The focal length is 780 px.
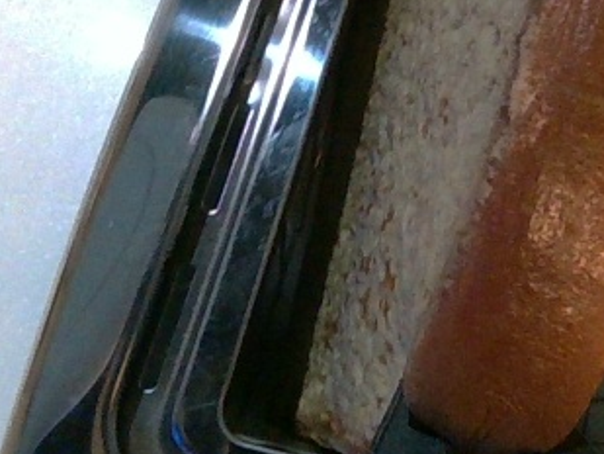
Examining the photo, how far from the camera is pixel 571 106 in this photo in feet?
0.231

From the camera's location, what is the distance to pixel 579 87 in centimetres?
7.0

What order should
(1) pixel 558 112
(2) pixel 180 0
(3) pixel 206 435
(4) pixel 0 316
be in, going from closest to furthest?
(1) pixel 558 112
(3) pixel 206 435
(2) pixel 180 0
(4) pixel 0 316

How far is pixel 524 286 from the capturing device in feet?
0.237

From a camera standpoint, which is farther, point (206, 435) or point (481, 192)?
point (206, 435)

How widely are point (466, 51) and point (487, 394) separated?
4.3cm

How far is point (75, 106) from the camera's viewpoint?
339mm

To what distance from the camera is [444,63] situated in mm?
106

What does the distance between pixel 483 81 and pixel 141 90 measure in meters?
0.078

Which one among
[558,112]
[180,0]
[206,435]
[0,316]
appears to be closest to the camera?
[558,112]

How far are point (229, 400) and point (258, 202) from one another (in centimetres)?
3.3

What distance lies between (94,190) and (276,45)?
42 millimetres

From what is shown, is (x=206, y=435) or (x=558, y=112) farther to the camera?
(x=206, y=435)

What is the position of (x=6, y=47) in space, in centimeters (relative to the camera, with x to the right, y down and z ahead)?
(-12.4, -7.6, 34.3)

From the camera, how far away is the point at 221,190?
0.450ft

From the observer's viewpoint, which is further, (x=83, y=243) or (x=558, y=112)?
(x=83, y=243)

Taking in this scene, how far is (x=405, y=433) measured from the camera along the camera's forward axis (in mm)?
80

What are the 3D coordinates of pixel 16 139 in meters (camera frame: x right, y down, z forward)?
(-0.115, -0.036, 0.333)

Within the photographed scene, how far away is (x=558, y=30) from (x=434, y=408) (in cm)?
4.0

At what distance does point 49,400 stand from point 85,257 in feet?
0.076

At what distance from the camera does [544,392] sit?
0.074 meters

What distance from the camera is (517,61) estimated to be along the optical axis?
73 millimetres

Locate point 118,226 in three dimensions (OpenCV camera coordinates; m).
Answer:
(-0.030, 0.000, 0.135)
